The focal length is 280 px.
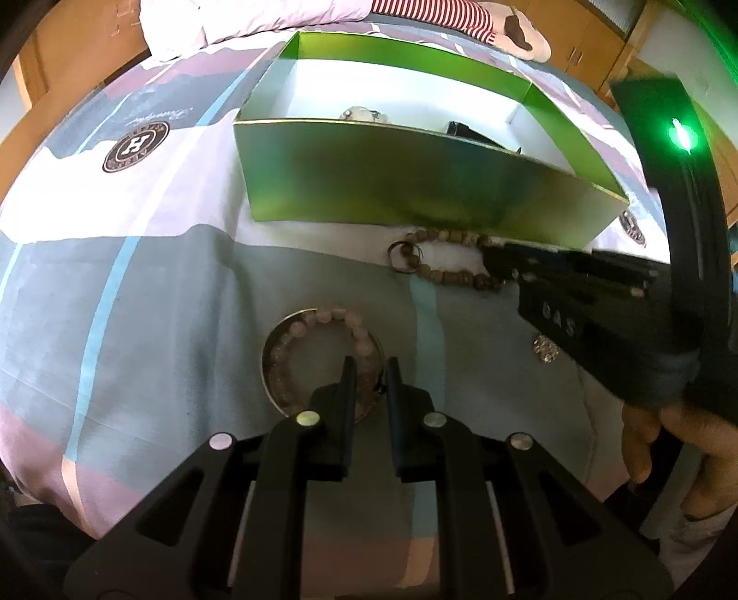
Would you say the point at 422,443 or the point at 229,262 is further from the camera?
the point at 229,262

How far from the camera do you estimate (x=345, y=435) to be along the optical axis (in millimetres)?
72

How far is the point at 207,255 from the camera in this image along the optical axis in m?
0.136

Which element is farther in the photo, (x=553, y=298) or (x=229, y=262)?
(x=229, y=262)

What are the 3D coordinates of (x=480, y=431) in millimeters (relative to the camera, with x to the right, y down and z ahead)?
(59, 74, 129)

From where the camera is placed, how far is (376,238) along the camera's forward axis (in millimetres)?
170

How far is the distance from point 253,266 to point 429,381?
0.113 m

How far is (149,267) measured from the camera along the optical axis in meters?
0.137

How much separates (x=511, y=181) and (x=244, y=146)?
5.61 inches

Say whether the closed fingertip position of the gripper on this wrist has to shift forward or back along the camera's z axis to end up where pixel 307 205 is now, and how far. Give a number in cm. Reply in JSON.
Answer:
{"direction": "forward", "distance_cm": 2.3}

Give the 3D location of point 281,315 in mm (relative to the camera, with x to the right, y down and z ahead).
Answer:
(-45, 12, 140)

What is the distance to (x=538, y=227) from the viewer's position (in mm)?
177

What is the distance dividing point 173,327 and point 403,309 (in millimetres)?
126

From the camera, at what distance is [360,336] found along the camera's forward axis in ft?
0.453

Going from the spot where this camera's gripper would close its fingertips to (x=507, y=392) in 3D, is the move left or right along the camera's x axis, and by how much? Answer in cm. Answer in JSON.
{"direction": "right", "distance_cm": 7.9}

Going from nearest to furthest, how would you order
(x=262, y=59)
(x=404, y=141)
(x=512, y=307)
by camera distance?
1. (x=404, y=141)
2. (x=512, y=307)
3. (x=262, y=59)

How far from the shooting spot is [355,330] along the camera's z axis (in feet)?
0.457

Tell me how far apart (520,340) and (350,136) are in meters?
0.150

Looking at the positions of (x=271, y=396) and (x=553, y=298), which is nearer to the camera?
(x=553, y=298)

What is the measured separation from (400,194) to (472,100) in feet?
0.754

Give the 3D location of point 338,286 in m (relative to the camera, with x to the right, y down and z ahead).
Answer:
(-0.016, -0.004, 0.152)

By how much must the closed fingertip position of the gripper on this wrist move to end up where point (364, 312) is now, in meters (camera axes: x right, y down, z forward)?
(-0.002, -0.025, 0.018)

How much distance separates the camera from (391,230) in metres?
0.175

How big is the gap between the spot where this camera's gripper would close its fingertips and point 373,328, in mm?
23

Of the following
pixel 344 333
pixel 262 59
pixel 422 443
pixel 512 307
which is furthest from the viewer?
pixel 262 59

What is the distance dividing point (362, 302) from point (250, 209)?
0.085 m

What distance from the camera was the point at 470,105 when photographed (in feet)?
0.877
